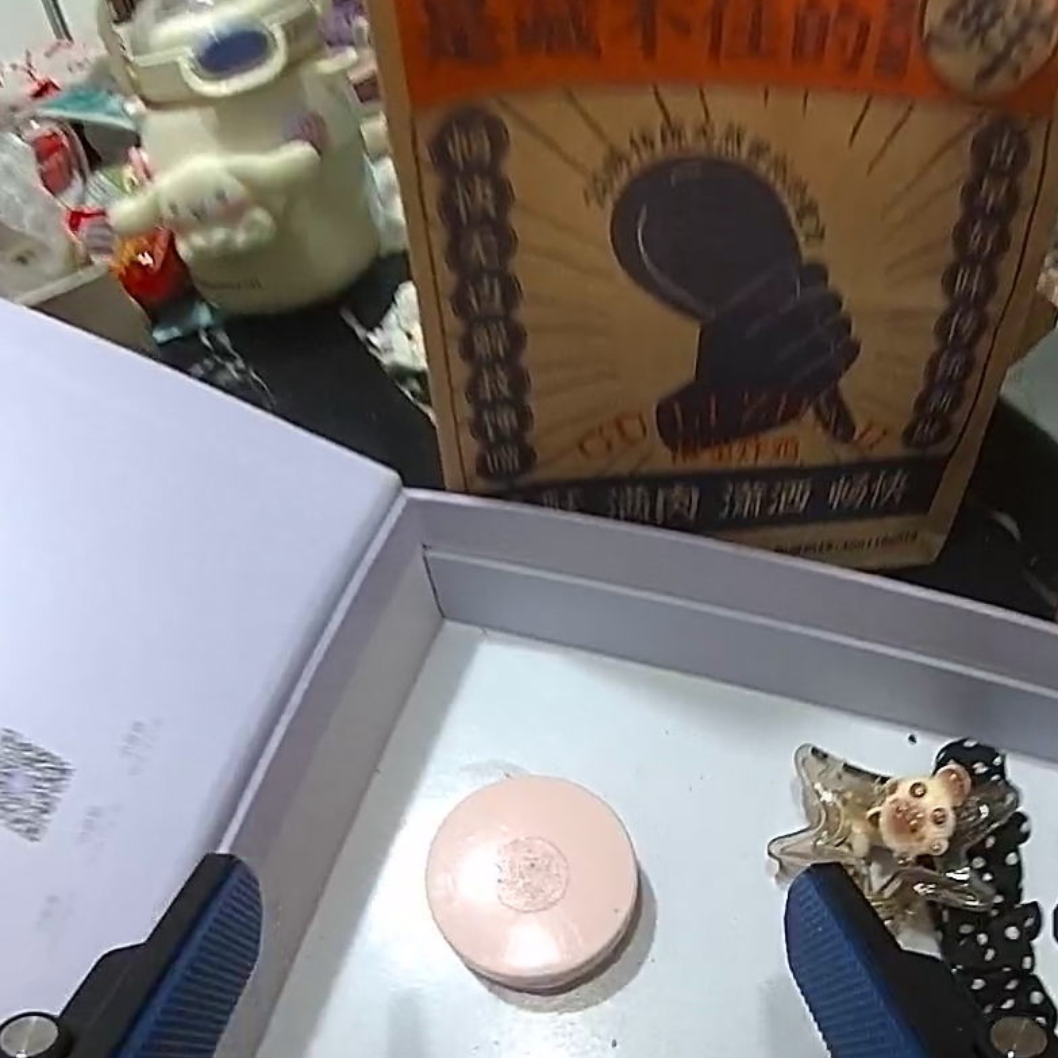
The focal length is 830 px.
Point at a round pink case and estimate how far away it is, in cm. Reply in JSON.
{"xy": [530, 862], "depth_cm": 18.7}
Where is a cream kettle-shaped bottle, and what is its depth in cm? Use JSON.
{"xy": [252, 118], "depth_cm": 25.8}
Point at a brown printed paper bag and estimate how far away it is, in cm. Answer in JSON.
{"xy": [733, 20], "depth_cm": 11.4}
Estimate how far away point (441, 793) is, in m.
0.221
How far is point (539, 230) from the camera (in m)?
0.153
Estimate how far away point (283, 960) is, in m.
0.192
